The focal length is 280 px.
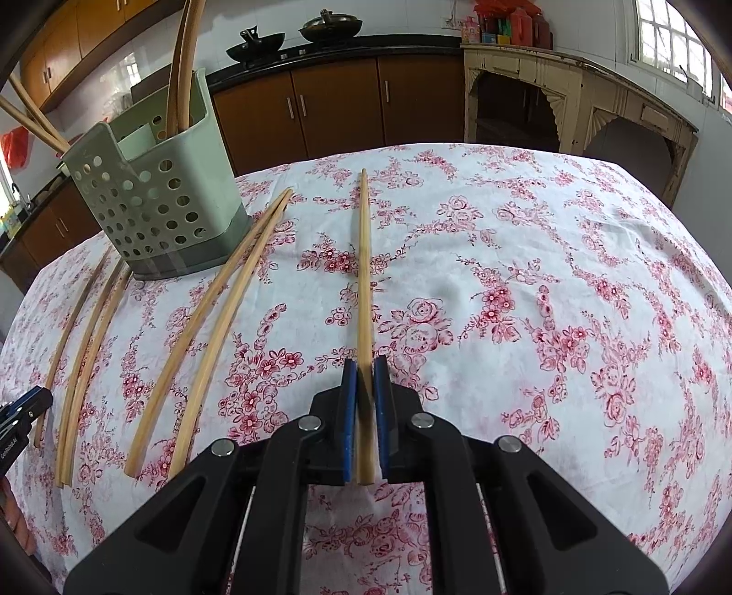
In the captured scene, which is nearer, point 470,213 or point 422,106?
point 470,213

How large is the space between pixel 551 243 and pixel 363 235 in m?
0.146

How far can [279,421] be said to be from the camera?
11.8 centimetres

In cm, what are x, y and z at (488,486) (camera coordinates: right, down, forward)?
(3.4, 5.3, 6.1)

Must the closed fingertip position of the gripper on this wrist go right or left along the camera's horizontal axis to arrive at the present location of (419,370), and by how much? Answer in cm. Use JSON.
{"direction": "right", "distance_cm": 2.4}

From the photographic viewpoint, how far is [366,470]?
99 millimetres

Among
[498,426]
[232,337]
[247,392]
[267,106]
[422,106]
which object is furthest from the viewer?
[422,106]

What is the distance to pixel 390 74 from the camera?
3.186 ft

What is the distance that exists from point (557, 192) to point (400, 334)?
243 mm

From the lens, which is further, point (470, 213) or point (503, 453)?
point (470, 213)

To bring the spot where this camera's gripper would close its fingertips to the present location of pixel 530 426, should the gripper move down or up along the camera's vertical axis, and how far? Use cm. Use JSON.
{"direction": "down", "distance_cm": 2.3}

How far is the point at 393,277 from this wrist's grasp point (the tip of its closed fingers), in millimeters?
66

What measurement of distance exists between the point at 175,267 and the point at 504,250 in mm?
251

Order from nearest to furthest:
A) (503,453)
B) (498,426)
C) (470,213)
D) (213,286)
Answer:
(503,453) < (498,426) < (213,286) < (470,213)

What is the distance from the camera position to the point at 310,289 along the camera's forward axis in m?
0.171

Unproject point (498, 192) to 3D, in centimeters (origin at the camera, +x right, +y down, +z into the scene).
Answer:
(12.6, -9.9, 23.3)

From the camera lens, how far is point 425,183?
0.247m

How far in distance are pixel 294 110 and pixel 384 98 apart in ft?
1.366

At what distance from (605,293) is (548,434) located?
0.379ft

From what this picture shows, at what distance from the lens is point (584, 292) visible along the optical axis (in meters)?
0.147

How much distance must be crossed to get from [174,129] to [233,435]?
175 millimetres

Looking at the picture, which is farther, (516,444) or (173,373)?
(173,373)

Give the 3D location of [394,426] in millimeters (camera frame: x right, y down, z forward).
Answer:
(8, 39, 78)

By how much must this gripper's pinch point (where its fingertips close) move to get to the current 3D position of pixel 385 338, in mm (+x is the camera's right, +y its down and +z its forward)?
(9, -16, 14)

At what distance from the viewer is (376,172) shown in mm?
269

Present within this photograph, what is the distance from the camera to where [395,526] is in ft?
0.277

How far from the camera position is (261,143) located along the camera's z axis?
1149 millimetres
